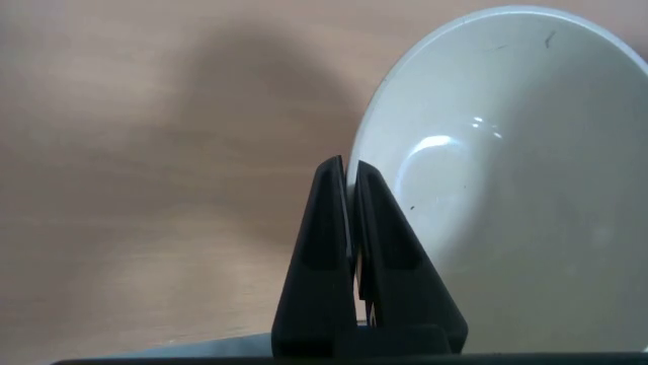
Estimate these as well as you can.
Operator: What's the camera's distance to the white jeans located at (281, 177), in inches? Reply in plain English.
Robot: I'd need a view that shows the white jeans, and this one doesn't.
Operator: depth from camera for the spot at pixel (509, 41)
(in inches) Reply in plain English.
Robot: Estimated at 4.9 inches.
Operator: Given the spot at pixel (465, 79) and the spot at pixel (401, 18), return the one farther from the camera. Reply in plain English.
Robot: The spot at pixel (401, 18) is further.
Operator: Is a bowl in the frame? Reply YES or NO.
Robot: YES.
